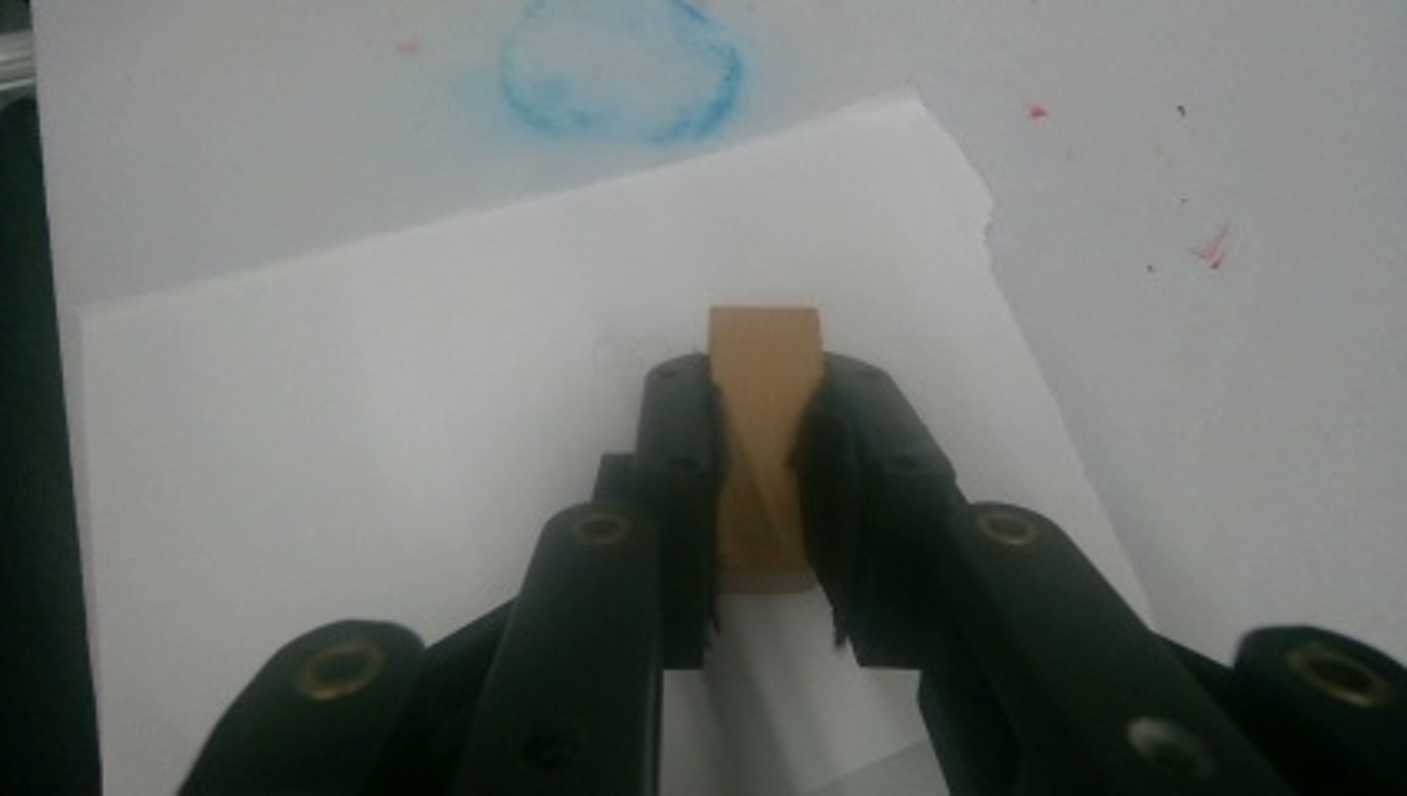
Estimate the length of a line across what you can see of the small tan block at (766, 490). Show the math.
Actual span ≈ 3.7 cm
Edges: (766, 310), (766, 592)
Span in pixels = 592 - 310 = 282 px
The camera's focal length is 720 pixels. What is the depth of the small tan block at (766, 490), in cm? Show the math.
Depth = focal length * actual span / span in pixels = 720 * 3.7 / 282 = 9.4 cm
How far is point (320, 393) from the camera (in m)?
0.11
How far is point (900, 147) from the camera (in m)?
0.14
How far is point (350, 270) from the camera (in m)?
0.12
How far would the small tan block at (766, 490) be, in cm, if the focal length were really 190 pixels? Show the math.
Depth = focal length * actual span / span in pixels = 190 * 3.7 / 282 = 2.5 cm
